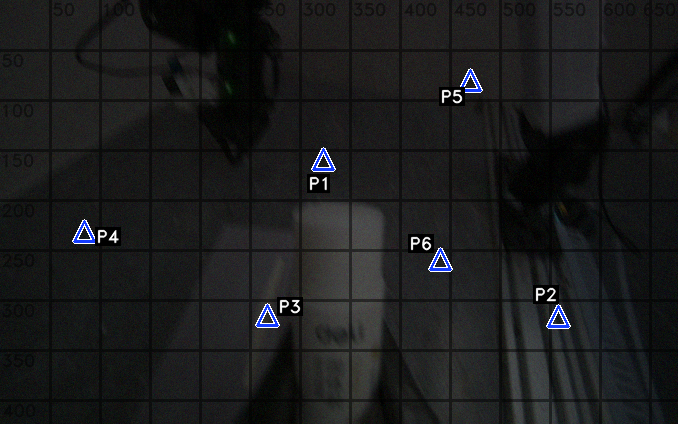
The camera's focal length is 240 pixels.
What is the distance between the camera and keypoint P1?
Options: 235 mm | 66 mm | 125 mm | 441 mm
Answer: 441 mm
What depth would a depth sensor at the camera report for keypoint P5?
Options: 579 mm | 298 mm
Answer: 579 mm
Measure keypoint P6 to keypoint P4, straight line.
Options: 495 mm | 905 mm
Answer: 495 mm
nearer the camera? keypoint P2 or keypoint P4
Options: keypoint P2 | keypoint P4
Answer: keypoint P2
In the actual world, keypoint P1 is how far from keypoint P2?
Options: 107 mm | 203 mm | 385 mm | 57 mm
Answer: 385 mm
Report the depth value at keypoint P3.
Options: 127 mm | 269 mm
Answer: 269 mm
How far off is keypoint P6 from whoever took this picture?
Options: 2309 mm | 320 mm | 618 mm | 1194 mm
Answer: 320 mm
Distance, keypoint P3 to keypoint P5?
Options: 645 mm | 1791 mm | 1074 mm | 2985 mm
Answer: 645 mm
